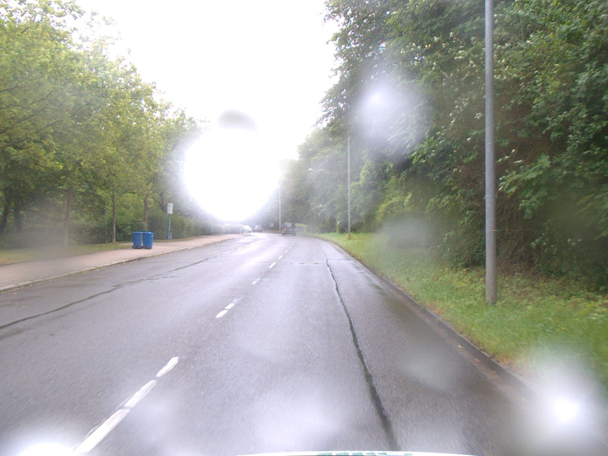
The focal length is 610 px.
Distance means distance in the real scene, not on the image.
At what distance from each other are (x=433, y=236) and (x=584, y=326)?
579 inches

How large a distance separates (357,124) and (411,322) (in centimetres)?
941

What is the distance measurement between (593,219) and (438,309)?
2.96m

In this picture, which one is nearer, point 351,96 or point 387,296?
point 387,296

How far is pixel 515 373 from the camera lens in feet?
20.4

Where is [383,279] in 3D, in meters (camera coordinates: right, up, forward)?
(2.18, -1.36, 16.74)

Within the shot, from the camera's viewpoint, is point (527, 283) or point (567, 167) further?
point (527, 283)

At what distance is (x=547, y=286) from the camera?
35.3 feet

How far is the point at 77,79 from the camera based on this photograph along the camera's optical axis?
81.9ft

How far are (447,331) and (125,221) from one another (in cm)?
4711

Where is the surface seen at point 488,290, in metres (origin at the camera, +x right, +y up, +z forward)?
(2.99, -0.97, 9.80)

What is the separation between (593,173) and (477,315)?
9.20 feet

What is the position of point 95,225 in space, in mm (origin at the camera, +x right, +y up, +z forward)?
(-16920, 226, 50672)

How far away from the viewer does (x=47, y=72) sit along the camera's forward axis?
2154cm

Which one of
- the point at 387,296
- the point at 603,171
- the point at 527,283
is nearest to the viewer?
the point at 603,171

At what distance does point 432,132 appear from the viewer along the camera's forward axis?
13.2 metres

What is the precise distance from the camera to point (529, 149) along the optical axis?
11.3m

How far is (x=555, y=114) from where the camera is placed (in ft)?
32.7

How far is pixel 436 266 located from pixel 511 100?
5589 millimetres

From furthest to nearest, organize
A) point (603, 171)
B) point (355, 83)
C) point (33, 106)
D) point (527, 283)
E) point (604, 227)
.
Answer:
point (33, 106) > point (355, 83) > point (527, 283) > point (603, 171) > point (604, 227)

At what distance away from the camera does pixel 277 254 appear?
29.6 metres

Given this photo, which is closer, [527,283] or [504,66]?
[504,66]

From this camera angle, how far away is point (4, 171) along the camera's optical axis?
3049 cm
